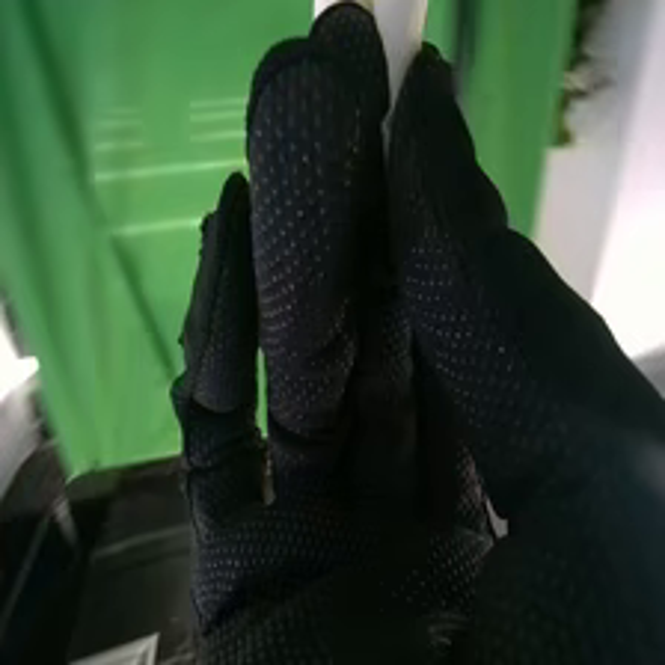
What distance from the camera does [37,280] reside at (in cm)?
108.6

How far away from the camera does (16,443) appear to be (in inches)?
121.22

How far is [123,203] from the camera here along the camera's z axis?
1082 mm

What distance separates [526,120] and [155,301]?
136.1 cm

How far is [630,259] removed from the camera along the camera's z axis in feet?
7.942

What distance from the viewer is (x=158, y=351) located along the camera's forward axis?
1.250 metres

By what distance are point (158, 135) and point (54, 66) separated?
0.277 meters

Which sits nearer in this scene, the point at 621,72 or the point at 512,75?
the point at 512,75

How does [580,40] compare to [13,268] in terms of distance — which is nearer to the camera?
[13,268]

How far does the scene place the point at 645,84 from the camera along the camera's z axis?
208.2cm

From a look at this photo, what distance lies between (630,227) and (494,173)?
1.889 m

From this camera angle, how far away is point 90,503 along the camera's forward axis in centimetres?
243.3

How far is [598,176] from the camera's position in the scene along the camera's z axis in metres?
2.375

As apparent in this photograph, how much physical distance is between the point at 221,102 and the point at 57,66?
0.447 meters

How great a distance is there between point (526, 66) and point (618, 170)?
171.1cm

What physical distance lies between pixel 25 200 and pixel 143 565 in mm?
1587

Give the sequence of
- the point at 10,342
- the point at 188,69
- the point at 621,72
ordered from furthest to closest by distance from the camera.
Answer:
the point at 10,342 > the point at 621,72 > the point at 188,69

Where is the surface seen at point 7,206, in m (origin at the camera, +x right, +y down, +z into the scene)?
(-0.999, -0.212, 1.015)

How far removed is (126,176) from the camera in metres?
1.063

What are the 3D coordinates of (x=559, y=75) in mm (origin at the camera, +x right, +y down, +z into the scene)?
(762, -487, 1130)

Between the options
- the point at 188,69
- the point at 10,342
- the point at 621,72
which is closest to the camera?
the point at 188,69

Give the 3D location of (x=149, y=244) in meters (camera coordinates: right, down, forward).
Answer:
(-0.632, -0.164, 1.135)

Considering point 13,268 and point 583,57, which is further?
point 583,57
